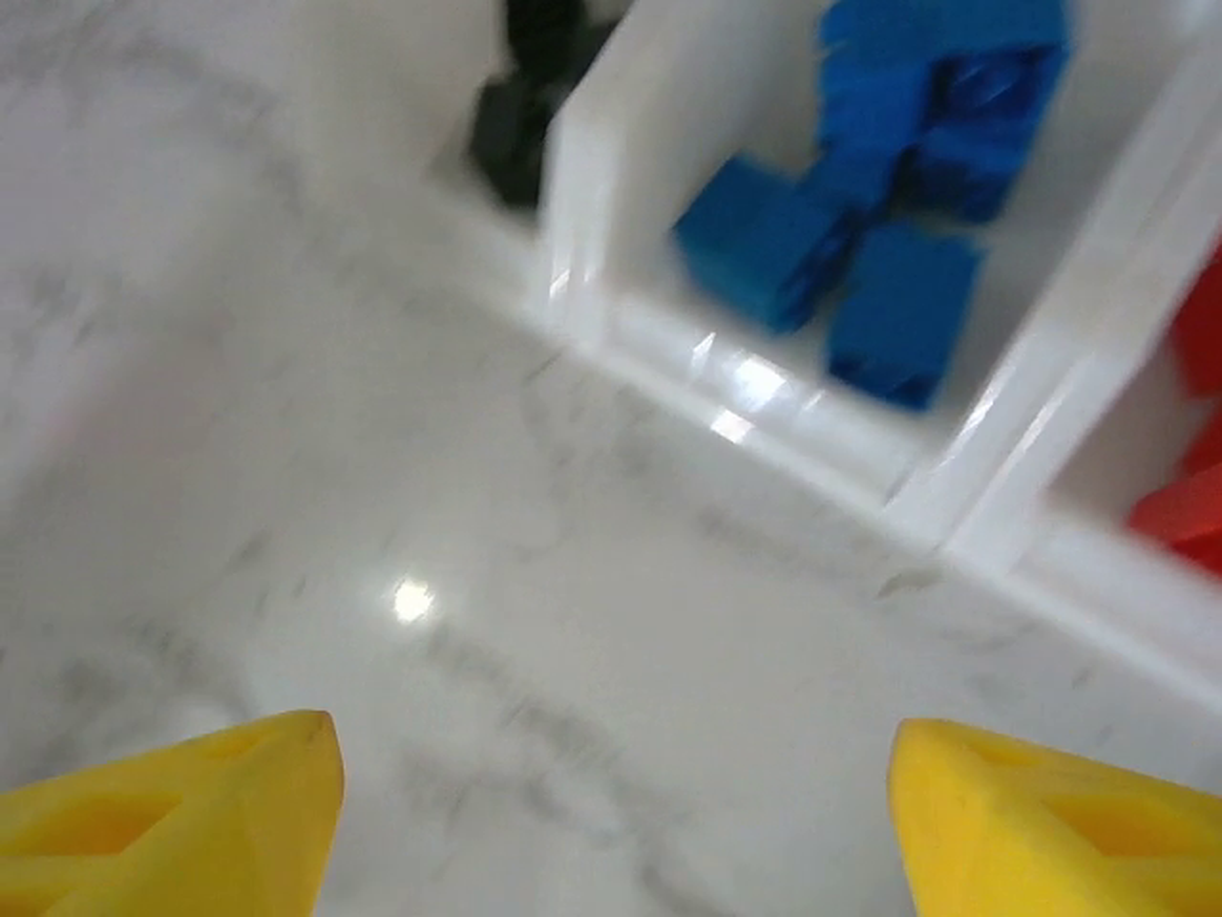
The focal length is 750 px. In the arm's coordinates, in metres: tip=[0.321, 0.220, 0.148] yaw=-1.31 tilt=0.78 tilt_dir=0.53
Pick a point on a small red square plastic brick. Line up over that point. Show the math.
Small red square plastic brick: at (1198, 323)
Going straight down, the gripper lands at: (735, 728)
Gap right in the picture ≈ 0.129 m
Gap up in the picture ≈ 0.103 m
Picture right, in the arm's axes = (cos(yaw), sin(yaw)) = (cos(-1.31), sin(-1.31)) = (0.258, -0.966)
Picture up, in the arm's axes = (-sin(yaw), cos(yaw)) = (0.966, 0.258)
Move = gap right × picture right + gap up × picture up = 0.129 × (0.258, -0.966) + 0.103 × (0.966, 0.258) = (0.133, -0.098) m
New position = tip + move = (0.321, 0.220) + (0.133, -0.098) = (0.454, 0.122) m
Distance to move = √(0.133² + (-0.098)²) = 0.165 m
Lined up to begin with (within 0.02 m)? 0.165 ≥ 0.02, so no
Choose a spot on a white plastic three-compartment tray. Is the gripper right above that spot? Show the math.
White plastic three-compartment tray: at (1016, 478)
Going straight down, the gripper lands at: (735, 728)
Gap right in the picture ≈ 0.069 m
Gap up in the picture ≈ 0.054 m
Picture right, in the arm's axes = (cos(yaw), sin(yaw)) = (cos(-1.31), sin(-1.31)) = (0.258, -0.966)
Picture up, in the arm's axes = (-sin(yaw), cos(yaw)) = (0.966, 0.258)
Move = gap right × picture right + gap up × picture up = 0.069 × (0.258, -0.966) + 0.054 × (0.966, 0.258) = (0.070, -0.053) m
New position = tip + move = (0.321, 0.220) + (0.070, -0.053) = (0.391, 0.167) m
Distance to move = √(0.070² + (-0.053)²) = 0.088 m
Lined up (within 0.02 m)? 0.088 ≥ 0.02, so no
